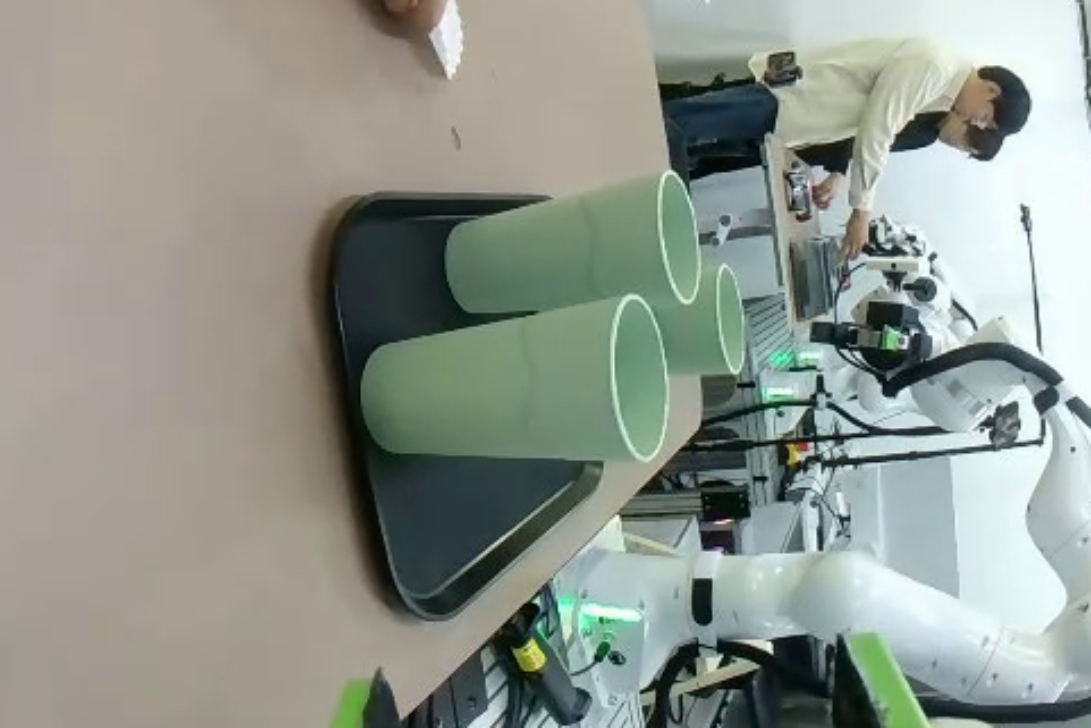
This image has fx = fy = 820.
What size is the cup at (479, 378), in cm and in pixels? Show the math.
Real size ~ 16.4 cm
Edge pixels: (364, 378), (667, 378)
Apparent size = 667 - 364 = 303 px
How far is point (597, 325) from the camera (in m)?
0.382
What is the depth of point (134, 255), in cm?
30.0
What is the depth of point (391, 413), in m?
0.425
